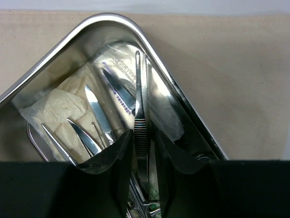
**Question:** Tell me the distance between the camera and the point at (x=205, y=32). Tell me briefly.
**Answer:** Approximately 13.7 cm.

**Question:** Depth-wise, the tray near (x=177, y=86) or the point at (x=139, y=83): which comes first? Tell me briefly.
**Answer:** It looks like the tray near (x=177, y=86) is nearer.

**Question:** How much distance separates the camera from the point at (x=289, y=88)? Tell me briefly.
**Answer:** It's about 13.4 cm away.

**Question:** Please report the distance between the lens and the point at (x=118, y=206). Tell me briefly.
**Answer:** 6.7 cm.

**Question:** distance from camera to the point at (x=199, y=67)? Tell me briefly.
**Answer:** About 14.1 cm from the camera.

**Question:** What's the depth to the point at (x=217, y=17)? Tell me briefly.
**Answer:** Its depth is about 13.5 cm.

